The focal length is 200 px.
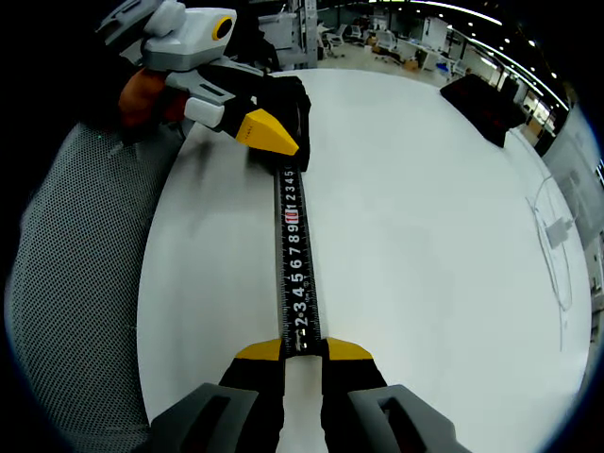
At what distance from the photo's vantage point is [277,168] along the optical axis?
18.1cm

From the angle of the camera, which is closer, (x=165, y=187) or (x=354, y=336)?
(x=354, y=336)

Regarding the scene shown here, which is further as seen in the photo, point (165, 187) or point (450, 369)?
point (165, 187)

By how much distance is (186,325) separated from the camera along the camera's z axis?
0.418ft

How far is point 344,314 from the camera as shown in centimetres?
12.9

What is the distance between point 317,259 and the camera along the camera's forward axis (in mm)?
150

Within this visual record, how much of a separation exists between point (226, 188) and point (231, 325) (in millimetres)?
129

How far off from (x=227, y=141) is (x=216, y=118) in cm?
12.4

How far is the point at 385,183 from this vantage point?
178mm

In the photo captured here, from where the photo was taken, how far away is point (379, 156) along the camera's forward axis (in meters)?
0.199

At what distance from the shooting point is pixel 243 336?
0.409ft

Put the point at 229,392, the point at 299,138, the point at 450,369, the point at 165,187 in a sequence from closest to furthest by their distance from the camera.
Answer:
the point at 229,392 < the point at 450,369 < the point at 299,138 < the point at 165,187

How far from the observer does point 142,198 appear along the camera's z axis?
7.15 inches

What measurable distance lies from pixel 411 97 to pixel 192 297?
486mm

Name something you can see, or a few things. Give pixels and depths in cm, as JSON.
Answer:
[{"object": "case", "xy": [283, 100], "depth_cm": 15.3}, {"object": "blade", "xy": [293, 260], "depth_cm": 13.1}]

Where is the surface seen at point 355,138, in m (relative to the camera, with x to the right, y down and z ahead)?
(0.063, -0.125, 0.218)

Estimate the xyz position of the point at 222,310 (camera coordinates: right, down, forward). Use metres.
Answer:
(-0.060, 0.052, 0.133)

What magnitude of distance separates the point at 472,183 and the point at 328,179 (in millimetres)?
184
